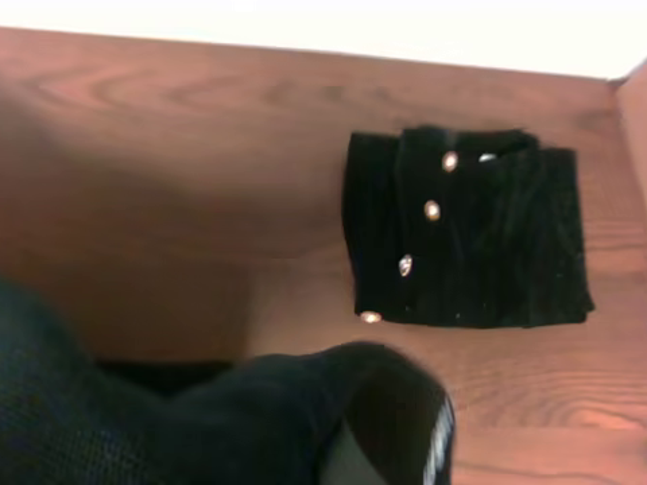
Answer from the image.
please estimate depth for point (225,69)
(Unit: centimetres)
About 63.6 cm

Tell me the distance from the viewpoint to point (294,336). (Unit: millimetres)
About 521 mm

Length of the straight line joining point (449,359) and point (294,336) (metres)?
About 0.190 m

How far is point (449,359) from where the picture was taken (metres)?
About 0.540 m

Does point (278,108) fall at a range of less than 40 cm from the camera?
No

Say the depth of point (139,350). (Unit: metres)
About 0.487 m

